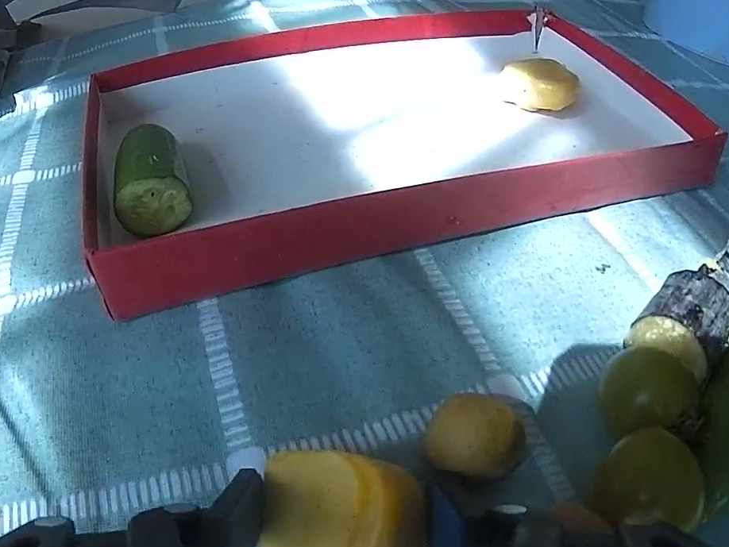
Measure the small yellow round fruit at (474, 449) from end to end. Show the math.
Real size ≈ 2.5 cm
Edge pixels: (474, 393), (474, 480)
Size in pixels = 480 − 393 = 87 px
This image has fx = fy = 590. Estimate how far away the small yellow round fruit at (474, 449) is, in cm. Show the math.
Depth = focal length × real size / size in pixels = 590 × 2.5 / 87 = 17.0 cm
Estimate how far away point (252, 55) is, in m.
0.335
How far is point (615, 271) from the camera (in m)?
0.233
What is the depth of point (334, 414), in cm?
18.8
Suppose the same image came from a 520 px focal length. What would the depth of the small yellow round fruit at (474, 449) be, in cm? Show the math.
Depth = focal length × real size / size in pixels = 520 × 2.5 / 87 = 14.9 cm
